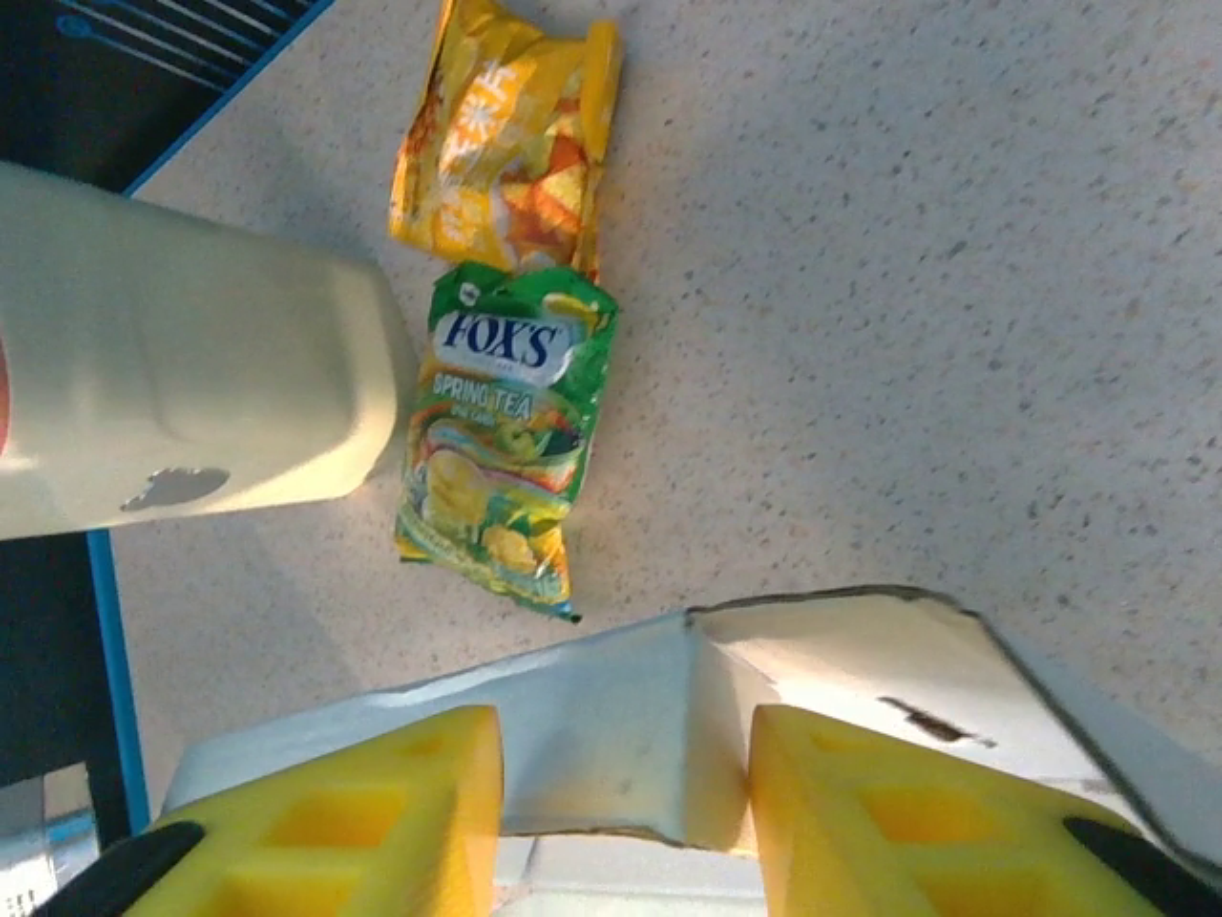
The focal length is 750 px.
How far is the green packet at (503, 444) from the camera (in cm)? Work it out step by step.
True size: about 15.1 cm
Edge pixels: (485, 585), (525, 274)
Apparent size = sqrt((525 - 485)^2 + (585 - 274)^2) = 314 px
Depth = focal length * true size / apparent size = 750 * 15.1 / 314 = 36.1 cm
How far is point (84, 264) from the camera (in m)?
0.29
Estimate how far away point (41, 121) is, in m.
0.54
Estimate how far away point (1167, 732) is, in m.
0.24
